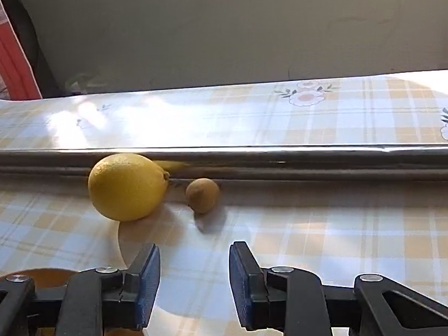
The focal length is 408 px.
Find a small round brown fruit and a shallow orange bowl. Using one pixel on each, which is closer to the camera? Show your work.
Small round brown fruit: pixel (202, 193), depth: about 31.2 cm
Shallow orange bowl: pixel (48, 276), depth: about 26.9 cm
Compare the depths: 26.9 < 31.2
Closer to the camera: shallow orange bowl
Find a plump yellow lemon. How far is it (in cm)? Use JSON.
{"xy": [127, 186], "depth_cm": 30.7}
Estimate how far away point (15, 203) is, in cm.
40.5
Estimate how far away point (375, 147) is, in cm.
28.6
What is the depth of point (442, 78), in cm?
39.3
